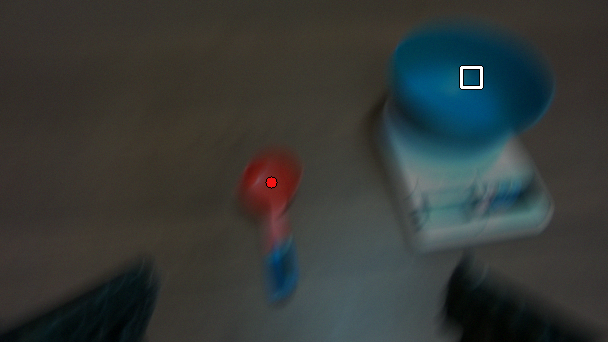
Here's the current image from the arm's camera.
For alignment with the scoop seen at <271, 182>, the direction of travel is left.
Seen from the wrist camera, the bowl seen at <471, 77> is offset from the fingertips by 215 mm to the right.
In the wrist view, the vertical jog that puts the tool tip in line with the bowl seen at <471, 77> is 7 mm up.
